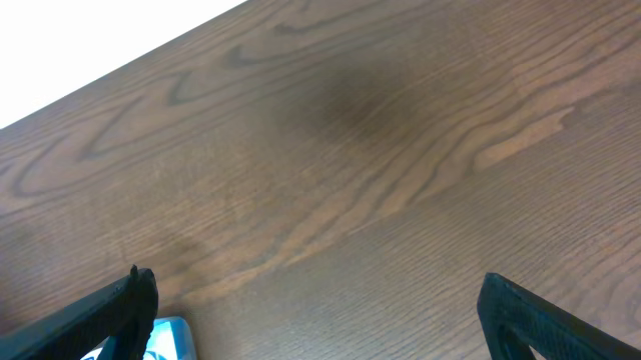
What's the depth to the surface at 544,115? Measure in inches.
Looks like 13.3 inches.
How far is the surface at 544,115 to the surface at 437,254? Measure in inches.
That's roughly 7.3 inches.
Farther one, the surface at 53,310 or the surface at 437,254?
I think the surface at 53,310.
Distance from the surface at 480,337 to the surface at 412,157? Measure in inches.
Somewhere around 7.2 inches.
